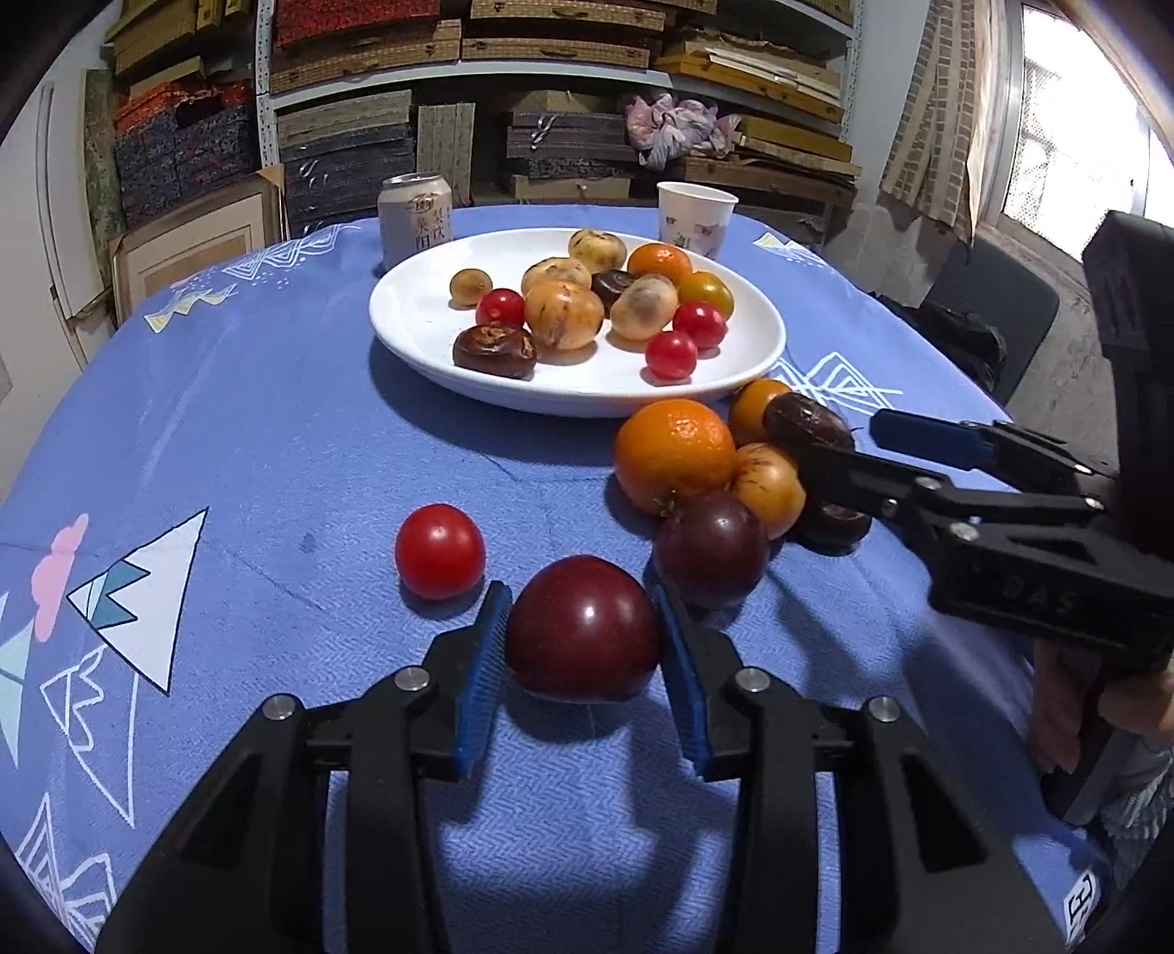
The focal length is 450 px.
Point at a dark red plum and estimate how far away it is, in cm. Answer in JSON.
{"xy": [584, 637], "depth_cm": 9.6}
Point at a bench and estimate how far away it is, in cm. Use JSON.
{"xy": [221, 441], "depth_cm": 19.1}
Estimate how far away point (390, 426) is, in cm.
20.5
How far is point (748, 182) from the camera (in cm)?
109.9
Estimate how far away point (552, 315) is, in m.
0.22
